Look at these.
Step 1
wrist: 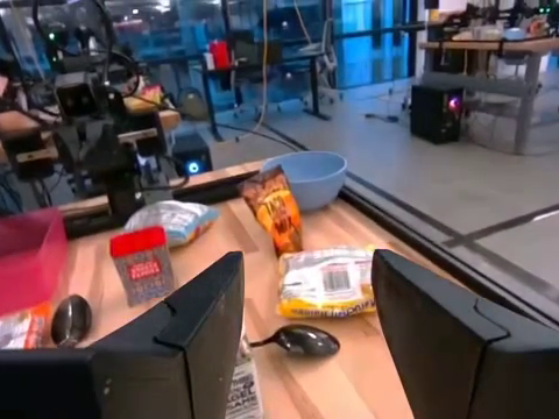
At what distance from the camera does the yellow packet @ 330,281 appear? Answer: approximately 0.43 m
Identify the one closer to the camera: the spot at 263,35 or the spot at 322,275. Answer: the spot at 322,275
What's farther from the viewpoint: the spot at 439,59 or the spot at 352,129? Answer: the spot at 352,129
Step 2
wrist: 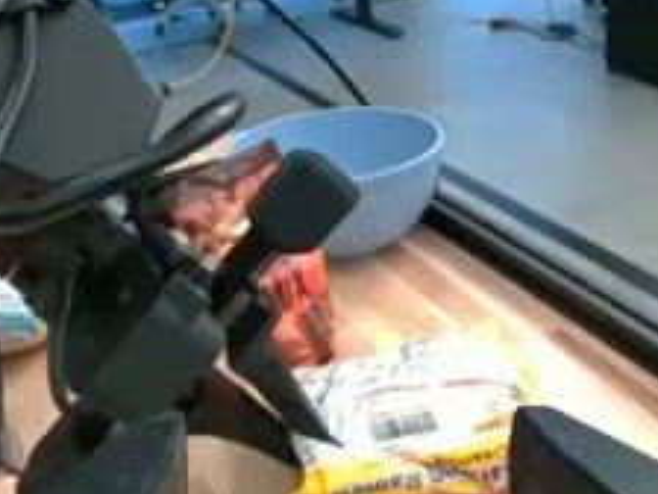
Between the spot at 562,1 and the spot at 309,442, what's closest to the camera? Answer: the spot at 309,442
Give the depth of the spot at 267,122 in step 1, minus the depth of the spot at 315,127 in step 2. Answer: 4.09 m
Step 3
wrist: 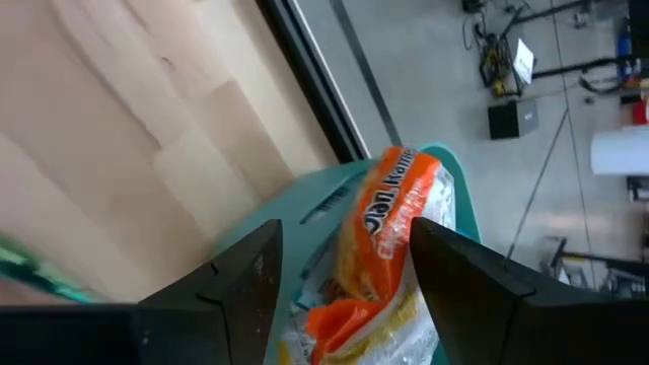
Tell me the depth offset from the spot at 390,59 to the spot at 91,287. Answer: approximately -1.65 m
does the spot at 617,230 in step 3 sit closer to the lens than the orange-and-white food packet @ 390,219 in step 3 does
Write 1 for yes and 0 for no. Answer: 0
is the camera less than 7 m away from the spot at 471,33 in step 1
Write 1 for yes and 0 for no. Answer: 1
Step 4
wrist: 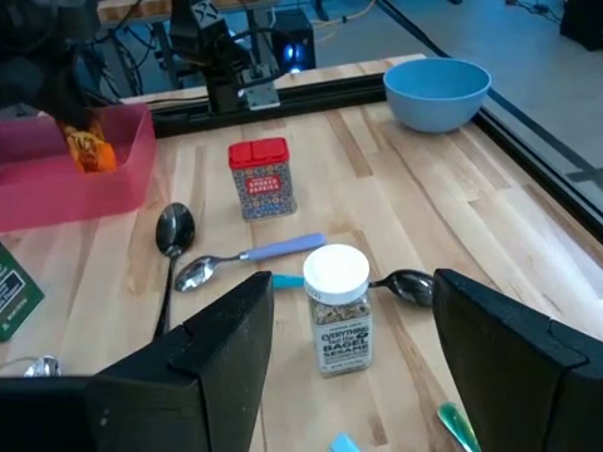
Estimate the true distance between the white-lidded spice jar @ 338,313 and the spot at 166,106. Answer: approximately 0.58 m
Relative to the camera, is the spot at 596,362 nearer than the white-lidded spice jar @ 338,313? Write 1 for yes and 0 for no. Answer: 1
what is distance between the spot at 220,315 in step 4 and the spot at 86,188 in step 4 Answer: approximately 0.48 m
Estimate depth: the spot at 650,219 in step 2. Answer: approximately 2.67 m
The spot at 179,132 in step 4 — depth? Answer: approximately 0.67 m
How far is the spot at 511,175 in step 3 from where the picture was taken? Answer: approximately 2.99 m
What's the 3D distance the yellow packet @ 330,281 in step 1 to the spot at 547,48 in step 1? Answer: approximately 2.89 m
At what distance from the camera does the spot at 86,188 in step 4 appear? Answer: approximately 0.49 m
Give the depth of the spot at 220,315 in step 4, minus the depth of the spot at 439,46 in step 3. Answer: -2.11 m
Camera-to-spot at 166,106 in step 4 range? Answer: approximately 0.72 m
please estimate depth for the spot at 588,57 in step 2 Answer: approximately 4.13 m
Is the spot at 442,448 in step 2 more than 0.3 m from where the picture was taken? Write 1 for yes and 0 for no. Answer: 1
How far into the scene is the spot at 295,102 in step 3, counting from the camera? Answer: approximately 0.29 m
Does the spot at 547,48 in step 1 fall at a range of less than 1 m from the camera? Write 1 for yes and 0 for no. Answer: 0
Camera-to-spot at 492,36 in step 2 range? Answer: approximately 4.60 m
